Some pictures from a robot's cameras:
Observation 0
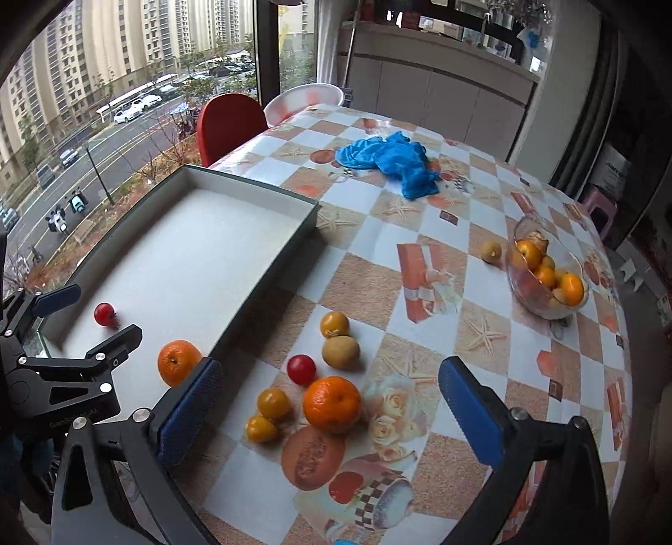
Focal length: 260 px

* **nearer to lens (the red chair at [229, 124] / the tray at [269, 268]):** the tray
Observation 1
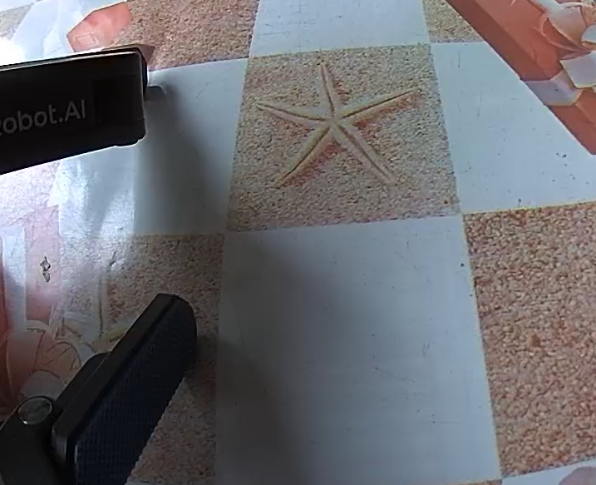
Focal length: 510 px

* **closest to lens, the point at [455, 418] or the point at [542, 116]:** the point at [455, 418]
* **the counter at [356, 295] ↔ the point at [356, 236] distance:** 16 mm
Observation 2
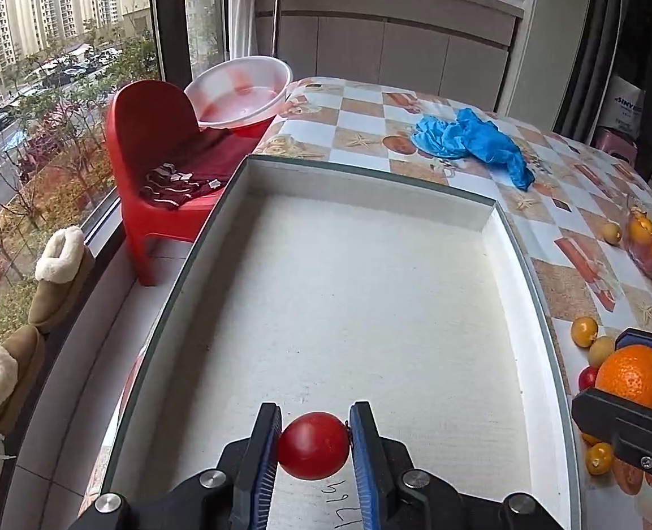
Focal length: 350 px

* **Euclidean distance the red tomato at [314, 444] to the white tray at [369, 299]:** 127 mm
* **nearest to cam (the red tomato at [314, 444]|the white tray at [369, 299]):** the red tomato
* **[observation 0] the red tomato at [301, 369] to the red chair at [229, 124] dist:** 933 mm
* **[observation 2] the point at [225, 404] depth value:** 157 mm
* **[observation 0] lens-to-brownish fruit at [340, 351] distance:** 175 mm
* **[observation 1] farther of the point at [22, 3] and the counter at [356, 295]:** the point at [22, 3]
